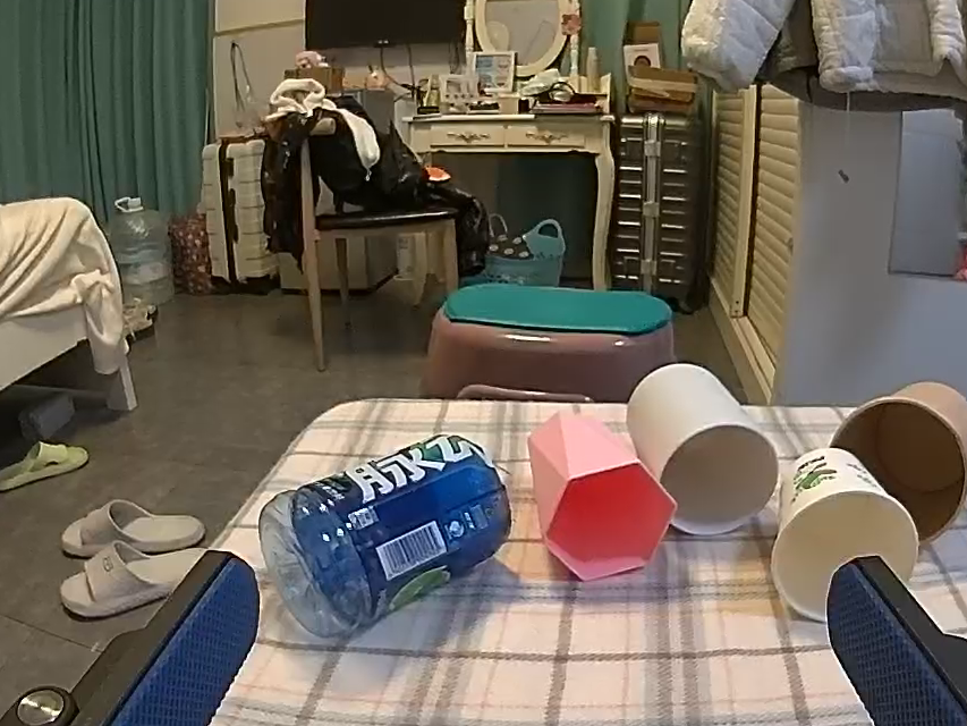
From which side of the photo should a sideways-moving cover start so that the brown paper cup near [914, 454] stays visible longer than the blue-labelled plastic bottle near [387, 533], left or right? left
From the camera's viewpoint, on which side of the brown paper cup near [914, 454] is the blue-labelled plastic bottle near [387, 533] not located: left or right? right
